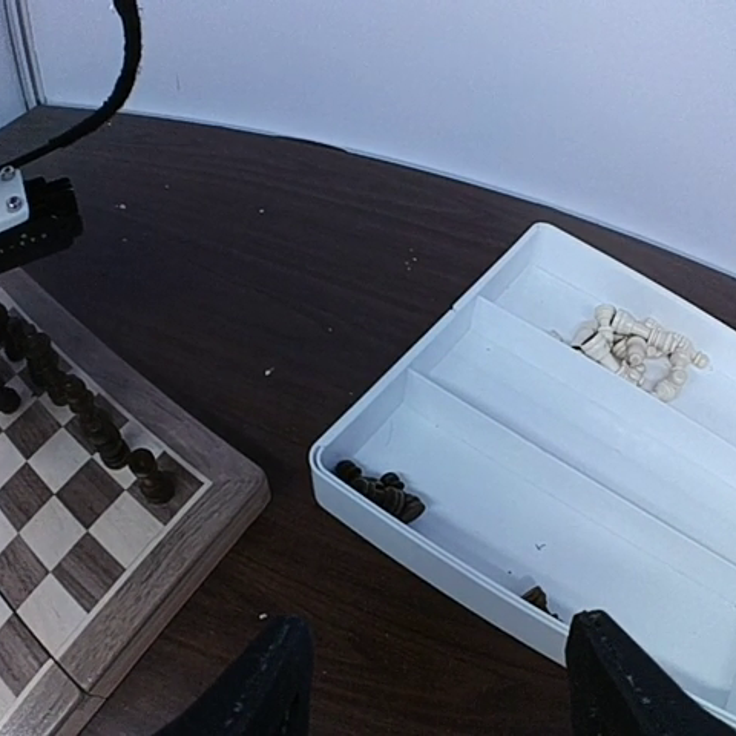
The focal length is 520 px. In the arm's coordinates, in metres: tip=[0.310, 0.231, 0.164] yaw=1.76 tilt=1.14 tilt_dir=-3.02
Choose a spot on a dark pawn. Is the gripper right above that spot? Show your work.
Dark pawn: at (157, 489)
Spot straight below the gripper: (397, 698)
Error right in the image: about -0.119 m
Error up in the image: about 0.081 m
Image right, in the arm's axes = (cos(yaw), sin(yaw)) = (cos(1.76), sin(1.76)) = (-0.188, 0.982)
Image up, in the arm's axes = (-sin(yaw), cos(yaw)) = (-0.982, -0.188)
Move = error right * image right + error up * image up = -0.119 * (-0.188, 0.982) + 0.081 * (-0.982, -0.188) = (-0.057, -0.132) m
Goal = tip + move = (0.310, 0.231) + (-0.057, -0.132) = (0.253, 0.099) m
Length of the move = sqrt((-0.057)^2 + (-0.132)^2) = 0.144 m
Lined up (within 0.02 m)? 0.144 >= 0.02, so no
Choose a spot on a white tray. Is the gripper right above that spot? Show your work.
White tray: at (692, 497)
Spot straight below the gripper: (397, 698)
Error right in the image: about 0.185 m
Error up in the image: about 0.110 m
Image right, in the arm's axes = (cos(yaw), sin(yaw)) = (cos(1.76), sin(1.76)) = (-0.188, 0.982)
Image up, in the arm's axes = (-sin(yaw), cos(yaw)) = (-0.982, -0.188)
Move = error right * image right + error up * image up = 0.185 * (-0.188, 0.982) + 0.110 * (-0.982, -0.188) = (-0.143, 0.161) m
Goal = tip + move = (0.310, 0.231) + (-0.143, 0.161) = (0.167, 0.392) m
Length of the move = sqrt((-0.143)^2 + 0.161^2) = 0.215 m
Lined up (within 0.02 m)? 0.215 >= 0.02, so no
